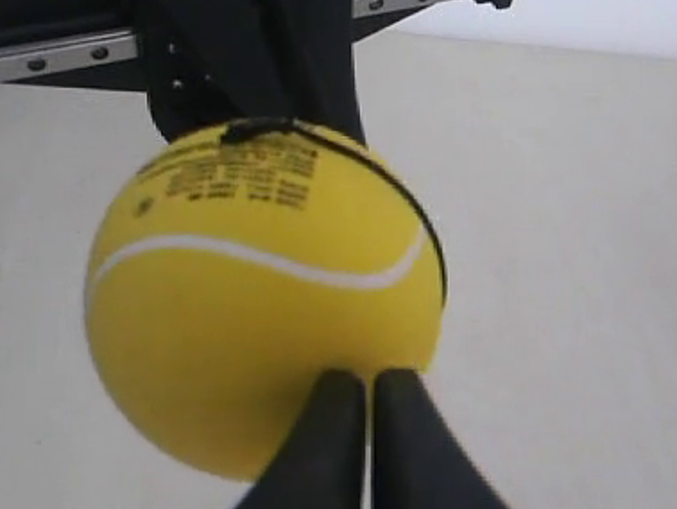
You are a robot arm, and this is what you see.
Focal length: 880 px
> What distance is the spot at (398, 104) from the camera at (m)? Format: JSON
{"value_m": 0.734}
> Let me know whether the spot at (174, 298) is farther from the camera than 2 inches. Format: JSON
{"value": true}
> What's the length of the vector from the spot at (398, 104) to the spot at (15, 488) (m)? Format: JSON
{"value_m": 0.457}
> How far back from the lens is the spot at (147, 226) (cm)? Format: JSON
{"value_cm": 12.3}
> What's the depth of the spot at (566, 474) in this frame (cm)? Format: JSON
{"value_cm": 41.8}
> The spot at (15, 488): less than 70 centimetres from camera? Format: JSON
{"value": true}
